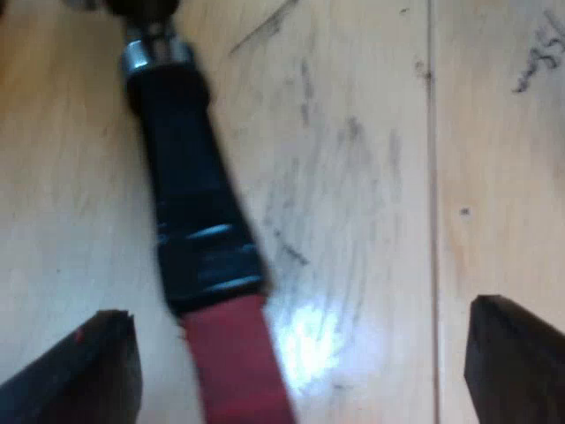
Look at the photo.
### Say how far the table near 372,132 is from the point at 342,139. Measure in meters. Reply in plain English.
Close to 0.017 m.

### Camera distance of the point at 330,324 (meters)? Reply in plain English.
It's 0.258 m away.

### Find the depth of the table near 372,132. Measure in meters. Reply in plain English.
Roughly 0.294 m from the viewpoint.

